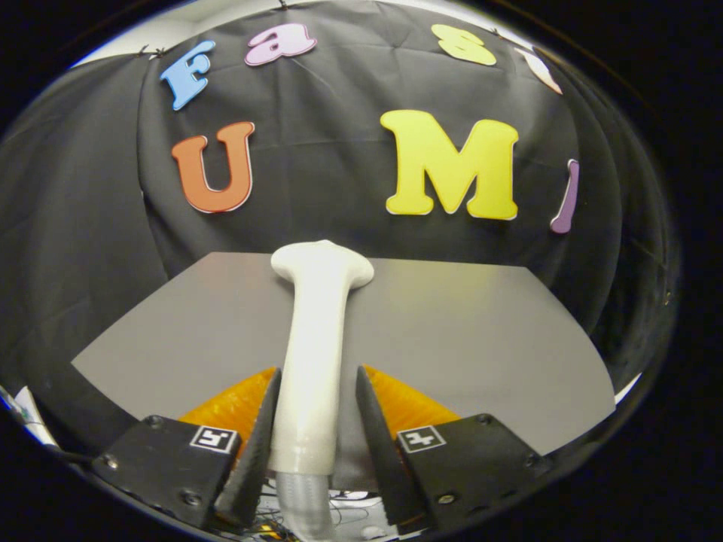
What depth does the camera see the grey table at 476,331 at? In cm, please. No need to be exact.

19cm

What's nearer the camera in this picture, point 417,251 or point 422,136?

Point 422,136

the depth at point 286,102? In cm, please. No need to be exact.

43cm

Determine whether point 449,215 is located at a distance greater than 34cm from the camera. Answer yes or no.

Yes

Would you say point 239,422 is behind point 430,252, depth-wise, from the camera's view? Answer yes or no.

No

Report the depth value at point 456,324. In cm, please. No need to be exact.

20cm

